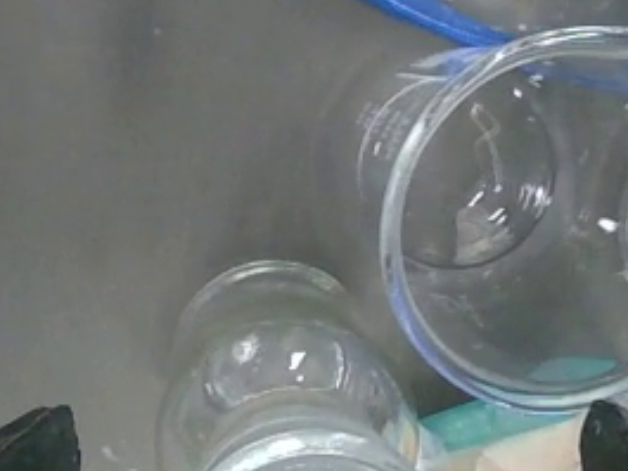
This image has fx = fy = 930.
Could you estimate how far pixel 468,145 is from the camera? Report lengths in m. Somewhere near 0.191 m.
Tell me the distance between pixel 430,216 and pixel 231,1. Report lengths in m. Close to 0.060 m.
Distance of pixel 468,145 relative to pixel 209,36? Report lengths in m. I get 0.057 m.
Camera distance of pixel 209,36? Report lengths in m. It's roughly 0.193 m from the lens.
Depth to pixel 430,216, please. Report lengths in m. Looks like 0.197 m.
